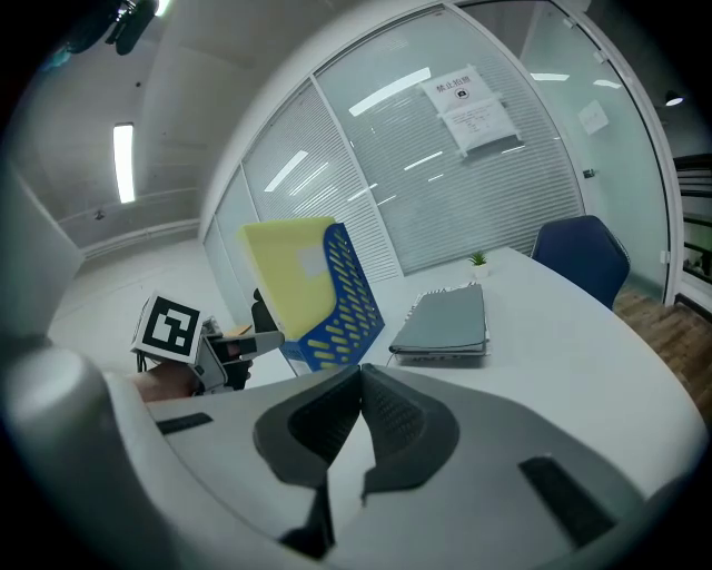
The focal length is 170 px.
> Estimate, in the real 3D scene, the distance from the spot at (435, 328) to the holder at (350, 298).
Estimated: 18.7 cm.
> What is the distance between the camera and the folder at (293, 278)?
Close to 27.7 cm.
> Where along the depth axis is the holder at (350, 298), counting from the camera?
Looks like 37.3 cm.
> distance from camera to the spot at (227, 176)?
It's roughly 146.2 cm from the lens.
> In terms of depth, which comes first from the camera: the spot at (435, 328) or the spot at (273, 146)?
The spot at (435, 328), by the look of it.
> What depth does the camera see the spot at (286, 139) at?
101.2 cm from the camera.
